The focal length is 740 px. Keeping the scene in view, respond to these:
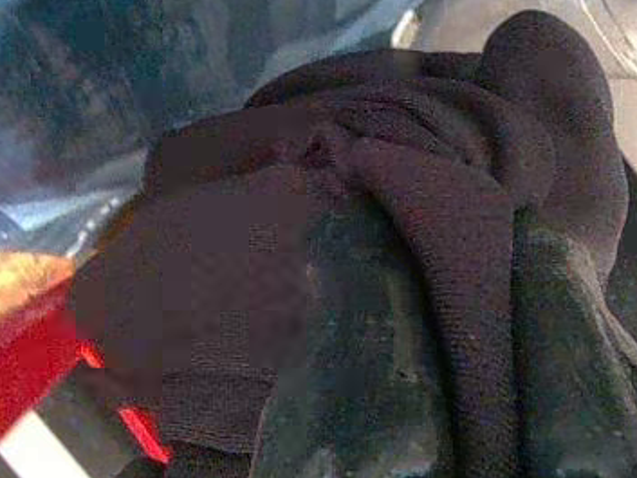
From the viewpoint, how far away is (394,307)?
6.5 centimetres

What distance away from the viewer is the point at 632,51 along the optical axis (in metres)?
0.332

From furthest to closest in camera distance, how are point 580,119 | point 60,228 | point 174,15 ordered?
1. point 60,228
2. point 174,15
3. point 580,119

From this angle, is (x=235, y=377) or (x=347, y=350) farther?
(x=235, y=377)

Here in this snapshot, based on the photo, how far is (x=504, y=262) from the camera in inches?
2.77

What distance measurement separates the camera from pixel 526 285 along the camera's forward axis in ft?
0.226

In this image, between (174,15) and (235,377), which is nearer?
(235,377)

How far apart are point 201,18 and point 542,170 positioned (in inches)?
12.41

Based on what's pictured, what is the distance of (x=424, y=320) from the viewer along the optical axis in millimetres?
66

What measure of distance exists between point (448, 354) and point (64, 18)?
296 millimetres

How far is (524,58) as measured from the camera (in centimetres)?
12.8

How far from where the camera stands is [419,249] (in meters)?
0.072

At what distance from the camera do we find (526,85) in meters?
0.125

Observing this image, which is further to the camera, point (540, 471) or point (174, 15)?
point (174, 15)

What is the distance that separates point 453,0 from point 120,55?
22.3cm

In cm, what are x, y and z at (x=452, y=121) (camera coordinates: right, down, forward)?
(2.0, -1.8, 11.0)

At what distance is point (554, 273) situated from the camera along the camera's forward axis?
0.069m

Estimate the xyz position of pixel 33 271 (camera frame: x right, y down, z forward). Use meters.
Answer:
(-0.291, 0.031, 0.781)

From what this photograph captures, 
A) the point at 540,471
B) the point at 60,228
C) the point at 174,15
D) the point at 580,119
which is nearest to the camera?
the point at 540,471

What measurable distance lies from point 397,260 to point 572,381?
0.020 metres

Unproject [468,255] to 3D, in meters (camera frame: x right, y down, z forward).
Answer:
(0.014, 0.001, 0.070)

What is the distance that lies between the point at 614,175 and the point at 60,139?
345 mm
